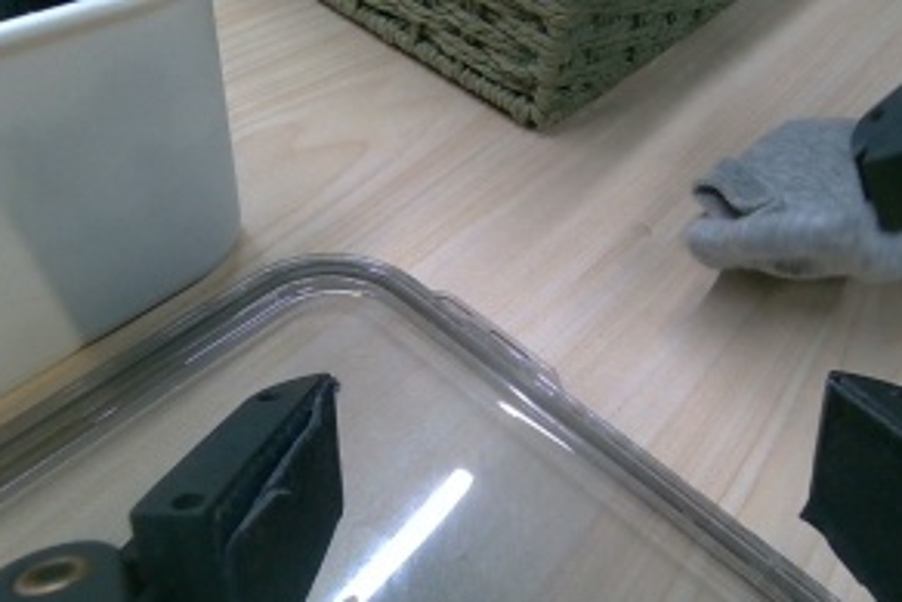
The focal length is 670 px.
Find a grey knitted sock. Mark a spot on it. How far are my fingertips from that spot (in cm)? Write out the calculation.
Where the fingertips would meet: at (570, 414), depth ≈ 11.4 cm
Grey knitted sock: at (789, 223), depth ≈ 15.9 cm
Ahead = object depth − fingertip depth = 15.9 − 11.4 = 4.5 cm
Right of the fingertips ≈ 5.6 cm
Down from the fingertips ≈ -4.2 cm
Distance = √(ahead² + right² + down²) = √(4.5² + 5.6² + (-4.2)²) = 8.3 cm
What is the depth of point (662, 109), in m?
0.255
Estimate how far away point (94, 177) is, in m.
0.127
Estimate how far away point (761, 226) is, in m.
0.164
